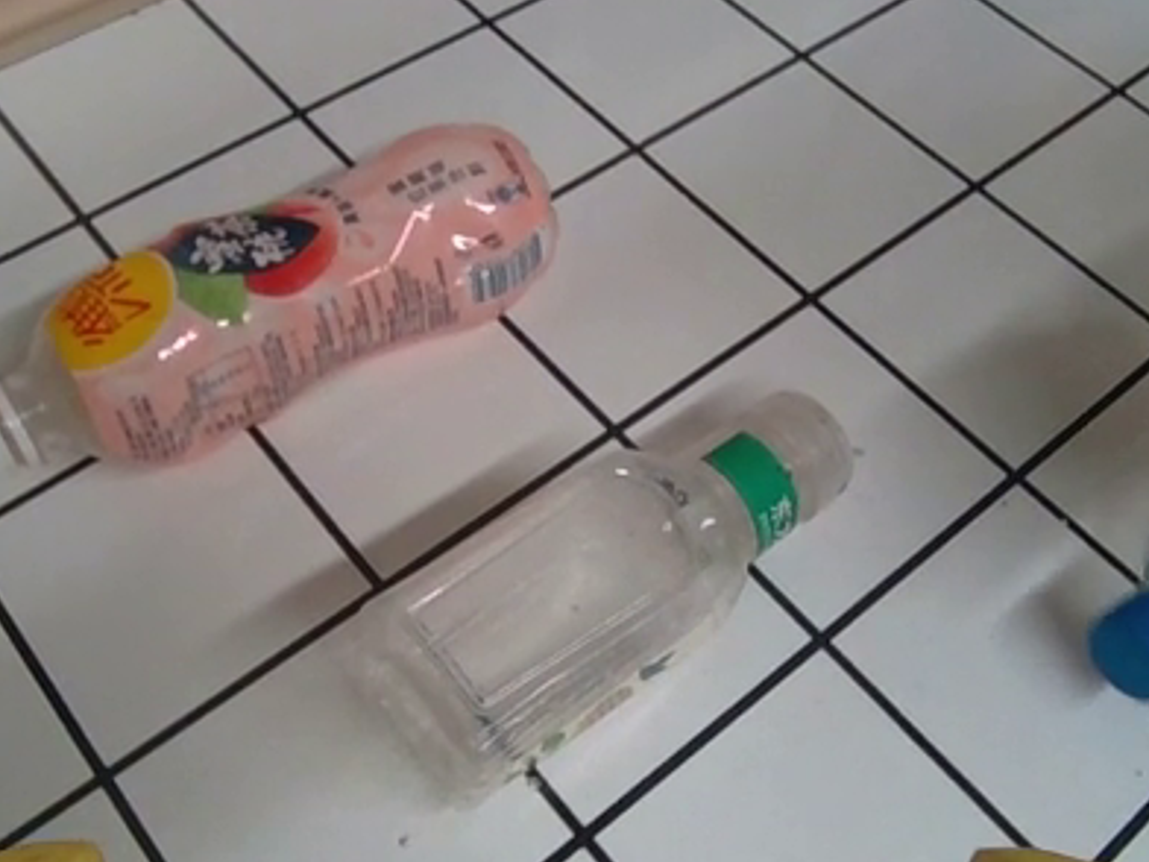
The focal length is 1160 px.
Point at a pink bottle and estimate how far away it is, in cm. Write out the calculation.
Location: (294, 300)
Opposite edges: (203, 218), (290, 403)
Span in the image = sqrt((290 - 203)^2 + (403 - 218)^2) = 204 px
Real span ≈ 6.4 cm
Depth = focal length * real span / span in the image = 1160 * 6.4 / 204 = 36.4 cm
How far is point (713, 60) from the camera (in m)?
0.51
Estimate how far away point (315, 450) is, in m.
0.40
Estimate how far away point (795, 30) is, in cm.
52.5
